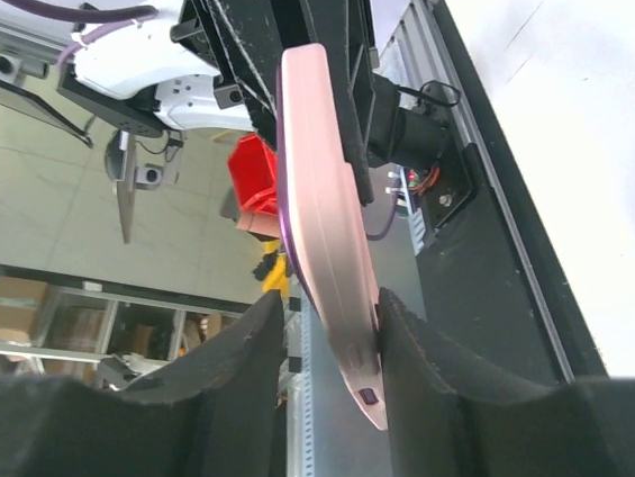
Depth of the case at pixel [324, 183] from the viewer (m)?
roughly 0.107 m
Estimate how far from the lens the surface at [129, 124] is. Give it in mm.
roughly 480 mm
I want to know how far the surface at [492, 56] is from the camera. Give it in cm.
roughly 46.2 cm
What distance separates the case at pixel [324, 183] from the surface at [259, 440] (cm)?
roughly 6.1 cm
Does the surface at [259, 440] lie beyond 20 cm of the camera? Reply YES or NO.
NO
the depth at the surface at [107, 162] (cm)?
roughly 72.9 cm
